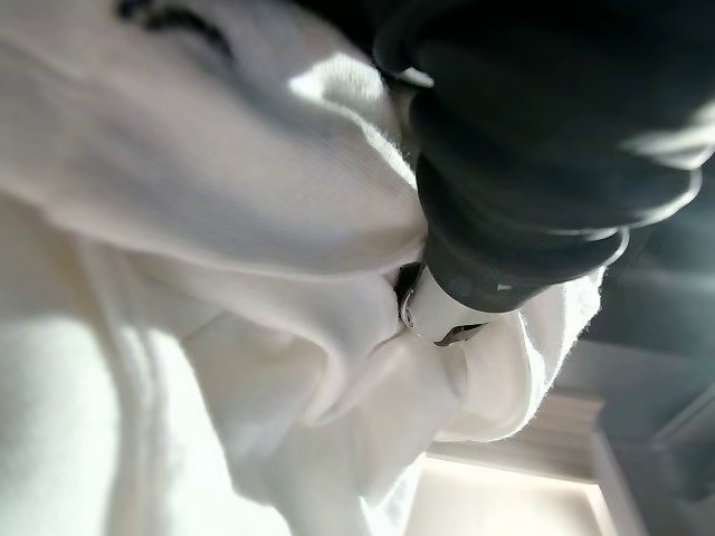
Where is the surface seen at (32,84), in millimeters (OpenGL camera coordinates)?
(-64, 39, -66)

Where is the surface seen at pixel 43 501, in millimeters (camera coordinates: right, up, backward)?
(-81, -55, -86)

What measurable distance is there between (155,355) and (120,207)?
36 millimetres

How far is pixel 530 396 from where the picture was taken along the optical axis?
0.11m

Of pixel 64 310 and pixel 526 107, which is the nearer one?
pixel 526 107

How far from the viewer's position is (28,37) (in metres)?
0.06

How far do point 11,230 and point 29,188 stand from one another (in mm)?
11

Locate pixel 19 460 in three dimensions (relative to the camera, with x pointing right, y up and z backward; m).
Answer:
(-0.068, -0.034, -0.067)

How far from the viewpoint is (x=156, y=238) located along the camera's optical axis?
7.5 centimetres

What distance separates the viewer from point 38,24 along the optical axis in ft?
0.22

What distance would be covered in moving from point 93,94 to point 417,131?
0.06m

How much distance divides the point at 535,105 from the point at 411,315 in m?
0.06

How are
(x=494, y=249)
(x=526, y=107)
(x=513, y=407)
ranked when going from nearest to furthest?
1. (x=526, y=107)
2. (x=494, y=249)
3. (x=513, y=407)

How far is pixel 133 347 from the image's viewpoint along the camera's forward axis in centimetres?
8.2

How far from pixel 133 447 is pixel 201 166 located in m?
0.07

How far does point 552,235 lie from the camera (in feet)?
0.23

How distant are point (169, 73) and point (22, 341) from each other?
0.06 metres

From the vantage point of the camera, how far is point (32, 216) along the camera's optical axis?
0.07m

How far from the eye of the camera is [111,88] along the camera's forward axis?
0.07 meters

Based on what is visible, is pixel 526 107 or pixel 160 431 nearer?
pixel 526 107

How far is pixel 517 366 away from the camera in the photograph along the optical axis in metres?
0.11

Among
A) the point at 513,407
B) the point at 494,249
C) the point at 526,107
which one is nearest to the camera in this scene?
the point at 526,107

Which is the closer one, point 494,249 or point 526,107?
point 526,107
